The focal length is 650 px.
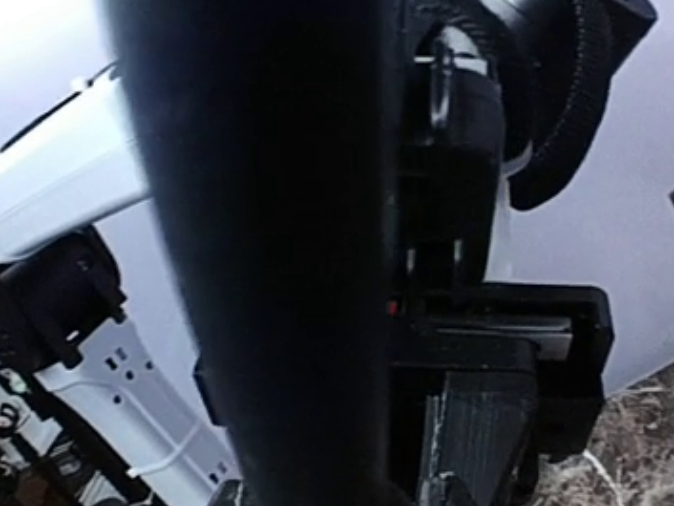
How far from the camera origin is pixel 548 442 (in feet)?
0.540

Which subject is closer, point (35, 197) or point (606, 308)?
point (606, 308)

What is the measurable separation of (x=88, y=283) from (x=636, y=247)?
475 mm

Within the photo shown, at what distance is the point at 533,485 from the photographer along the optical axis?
0.166m

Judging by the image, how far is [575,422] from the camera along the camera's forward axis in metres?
0.159

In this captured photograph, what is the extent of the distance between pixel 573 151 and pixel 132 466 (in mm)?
362

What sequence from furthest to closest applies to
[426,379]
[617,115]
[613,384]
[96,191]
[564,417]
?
1. [613,384]
2. [617,115]
3. [96,191]
4. [564,417]
5. [426,379]

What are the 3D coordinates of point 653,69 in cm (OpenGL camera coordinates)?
(28.0, 15.5, -51.4)

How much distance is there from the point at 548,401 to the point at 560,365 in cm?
1.1

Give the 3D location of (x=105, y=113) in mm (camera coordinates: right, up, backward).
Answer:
(-93, 55, -248)

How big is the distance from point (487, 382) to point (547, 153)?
79 mm

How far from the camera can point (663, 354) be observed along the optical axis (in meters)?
0.614

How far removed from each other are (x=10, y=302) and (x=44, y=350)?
0.122ft

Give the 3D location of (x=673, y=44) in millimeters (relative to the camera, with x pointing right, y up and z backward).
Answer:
(298, 176, -503)

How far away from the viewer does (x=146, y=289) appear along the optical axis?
65.3cm

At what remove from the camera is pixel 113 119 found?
0.249m

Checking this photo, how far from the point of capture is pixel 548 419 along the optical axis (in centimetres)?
15.9

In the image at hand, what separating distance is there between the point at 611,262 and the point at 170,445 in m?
0.422

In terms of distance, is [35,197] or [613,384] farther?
[613,384]

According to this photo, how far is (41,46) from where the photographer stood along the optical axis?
0.548 m

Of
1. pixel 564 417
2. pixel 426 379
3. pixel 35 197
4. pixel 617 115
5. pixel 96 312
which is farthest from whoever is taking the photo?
pixel 617 115

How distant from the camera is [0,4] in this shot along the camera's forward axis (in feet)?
1.758

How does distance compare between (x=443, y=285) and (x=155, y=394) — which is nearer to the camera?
(x=443, y=285)
